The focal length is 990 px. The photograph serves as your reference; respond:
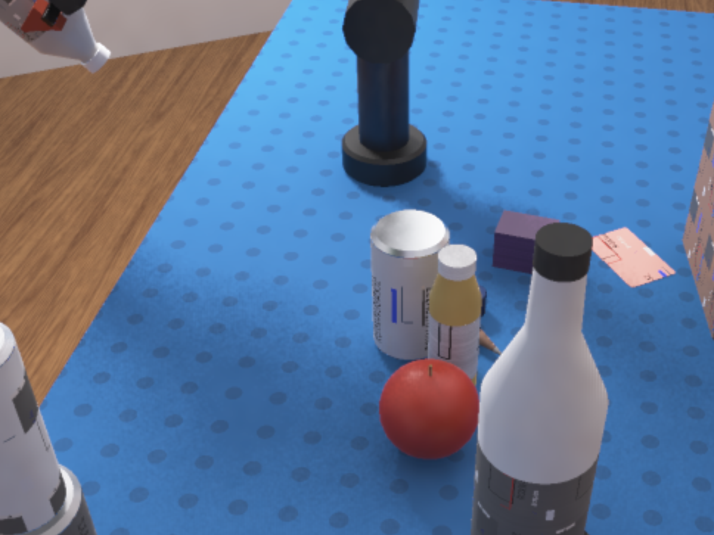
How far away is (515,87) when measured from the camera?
4.169 feet

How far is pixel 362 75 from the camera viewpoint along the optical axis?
1.044 m

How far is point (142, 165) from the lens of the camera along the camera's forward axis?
2.680 m

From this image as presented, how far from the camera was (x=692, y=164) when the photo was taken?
111.7 centimetres

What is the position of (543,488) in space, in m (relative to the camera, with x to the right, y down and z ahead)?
(0.110, 0.131, 0.571)

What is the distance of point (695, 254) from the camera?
3.111 feet

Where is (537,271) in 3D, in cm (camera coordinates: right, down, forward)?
(9.5, 0.2, 51.1)

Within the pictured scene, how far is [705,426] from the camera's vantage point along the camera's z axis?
0.798 metres

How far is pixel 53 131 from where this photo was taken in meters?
2.830

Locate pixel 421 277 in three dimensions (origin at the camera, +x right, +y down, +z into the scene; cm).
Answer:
(5.3, 0.9, 81.3)

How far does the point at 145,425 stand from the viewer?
0.825 meters

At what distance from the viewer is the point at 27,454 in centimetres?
57.3

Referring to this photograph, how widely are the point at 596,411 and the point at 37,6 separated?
0.708 meters
